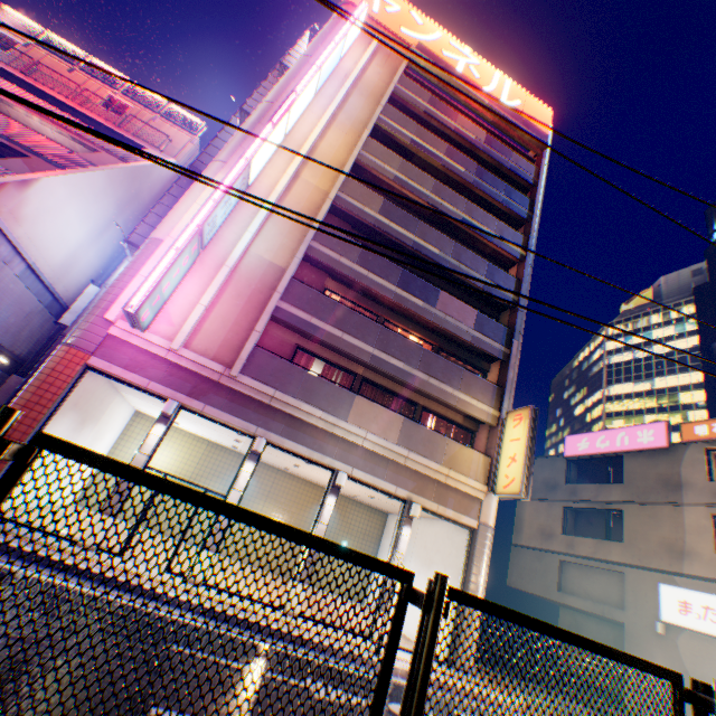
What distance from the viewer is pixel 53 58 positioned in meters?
20.1

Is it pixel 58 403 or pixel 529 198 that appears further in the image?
pixel 529 198

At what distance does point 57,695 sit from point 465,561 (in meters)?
12.0

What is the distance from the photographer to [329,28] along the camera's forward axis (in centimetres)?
1983

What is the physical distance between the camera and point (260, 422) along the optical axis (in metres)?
11.7

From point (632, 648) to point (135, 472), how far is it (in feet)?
74.9

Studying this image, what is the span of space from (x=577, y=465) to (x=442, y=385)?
49.6ft

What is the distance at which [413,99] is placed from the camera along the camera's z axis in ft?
66.0

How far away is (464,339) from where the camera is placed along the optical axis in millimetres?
15734

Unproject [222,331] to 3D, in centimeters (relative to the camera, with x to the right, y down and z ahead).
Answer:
(-462, -89, 1216)

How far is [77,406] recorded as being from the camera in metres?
11.3

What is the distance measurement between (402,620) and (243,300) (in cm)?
1214

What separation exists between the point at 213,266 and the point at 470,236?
13.4 metres

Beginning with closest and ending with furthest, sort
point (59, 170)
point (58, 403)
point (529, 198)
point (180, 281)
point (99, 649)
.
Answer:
point (99, 649) → point (58, 403) → point (180, 281) → point (59, 170) → point (529, 198)

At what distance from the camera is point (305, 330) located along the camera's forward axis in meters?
13.1

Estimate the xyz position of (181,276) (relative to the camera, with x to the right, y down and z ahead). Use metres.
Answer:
(-5.76, -2.65, 11.70)

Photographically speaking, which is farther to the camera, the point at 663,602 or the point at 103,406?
the point at 663,602

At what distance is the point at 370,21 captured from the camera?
70.2 feet

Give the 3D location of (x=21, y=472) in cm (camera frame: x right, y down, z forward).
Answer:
(-157, 53, 167)

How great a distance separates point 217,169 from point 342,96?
26.7 ft

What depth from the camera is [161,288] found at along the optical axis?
10.6m

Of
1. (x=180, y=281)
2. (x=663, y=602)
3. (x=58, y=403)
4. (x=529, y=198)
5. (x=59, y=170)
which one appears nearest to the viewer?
(x=58, y=403)
